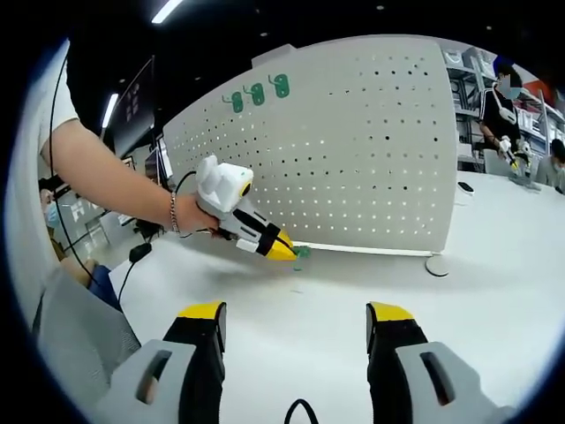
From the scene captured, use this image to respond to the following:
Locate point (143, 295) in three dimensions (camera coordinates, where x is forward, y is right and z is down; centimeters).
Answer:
(29.1, -33.5, 17.5)

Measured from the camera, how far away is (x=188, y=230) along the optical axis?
0.269 metres

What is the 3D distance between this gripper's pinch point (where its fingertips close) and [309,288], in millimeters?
163

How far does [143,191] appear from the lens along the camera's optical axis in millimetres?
213

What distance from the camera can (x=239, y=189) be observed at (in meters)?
0.244

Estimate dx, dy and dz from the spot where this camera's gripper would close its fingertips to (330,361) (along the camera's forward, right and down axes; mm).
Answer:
(33, 31, 107)

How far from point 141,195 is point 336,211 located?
32.5 centimetres

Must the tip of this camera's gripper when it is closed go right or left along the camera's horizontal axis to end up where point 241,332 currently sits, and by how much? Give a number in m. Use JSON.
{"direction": "left", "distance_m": 0.082}

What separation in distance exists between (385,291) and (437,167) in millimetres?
205

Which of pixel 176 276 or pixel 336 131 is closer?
pixel 336 131

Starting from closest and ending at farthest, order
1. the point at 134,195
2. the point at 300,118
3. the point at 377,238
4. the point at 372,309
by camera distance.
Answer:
1. the point at 372,309
2. the point at 134,195
3. the point at 300,118
4. the point at 377,238

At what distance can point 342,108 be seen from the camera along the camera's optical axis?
241mm

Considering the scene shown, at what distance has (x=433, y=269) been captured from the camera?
24.1 centimetres

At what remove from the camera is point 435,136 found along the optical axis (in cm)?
19.5

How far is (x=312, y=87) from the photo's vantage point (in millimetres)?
244

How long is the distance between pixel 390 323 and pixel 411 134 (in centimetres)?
25.6

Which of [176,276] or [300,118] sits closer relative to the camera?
[300,118]

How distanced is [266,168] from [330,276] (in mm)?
230

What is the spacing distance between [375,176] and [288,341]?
0.267 meters

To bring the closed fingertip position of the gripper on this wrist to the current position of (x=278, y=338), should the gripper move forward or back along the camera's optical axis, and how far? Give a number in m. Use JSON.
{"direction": "forward", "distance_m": 0.075}

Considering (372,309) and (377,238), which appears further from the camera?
(377,238)

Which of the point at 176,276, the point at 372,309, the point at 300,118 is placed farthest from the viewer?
the point at 176,276

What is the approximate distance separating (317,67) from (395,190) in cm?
23.3

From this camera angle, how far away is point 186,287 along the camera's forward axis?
0.314 m

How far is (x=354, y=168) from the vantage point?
0.277 m

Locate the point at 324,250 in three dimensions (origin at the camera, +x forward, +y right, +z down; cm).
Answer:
(36.8, 6.3, 6.7)

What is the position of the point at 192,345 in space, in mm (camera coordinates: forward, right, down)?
(53, -40, 51)
